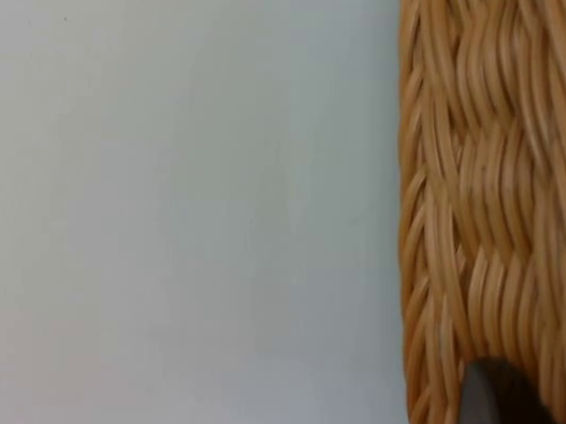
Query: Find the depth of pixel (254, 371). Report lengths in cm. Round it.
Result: 27
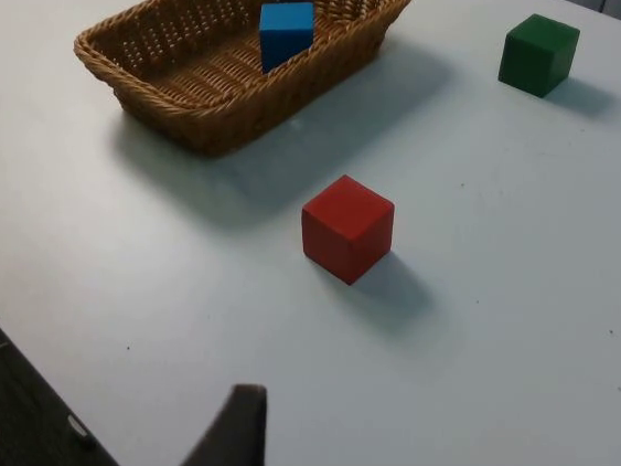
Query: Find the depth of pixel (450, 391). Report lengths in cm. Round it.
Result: 44
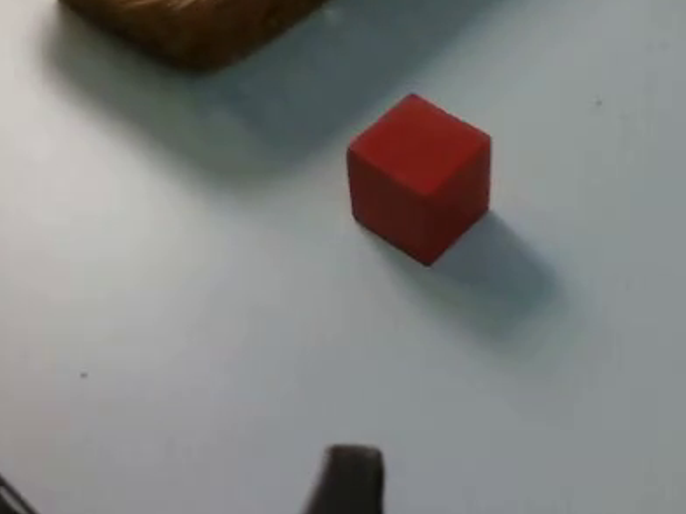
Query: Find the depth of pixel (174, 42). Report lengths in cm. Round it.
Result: 59
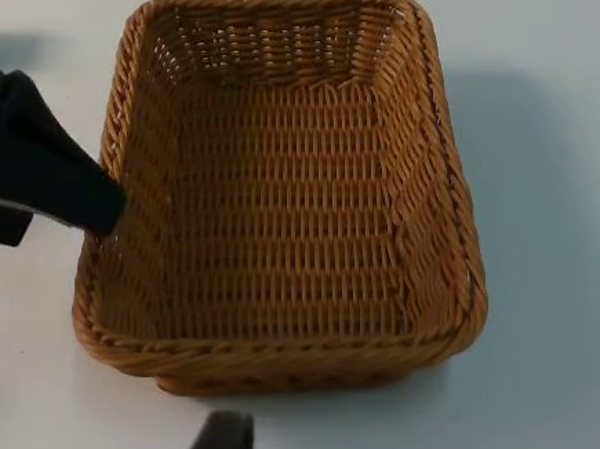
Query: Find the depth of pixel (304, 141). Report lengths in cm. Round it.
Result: 57
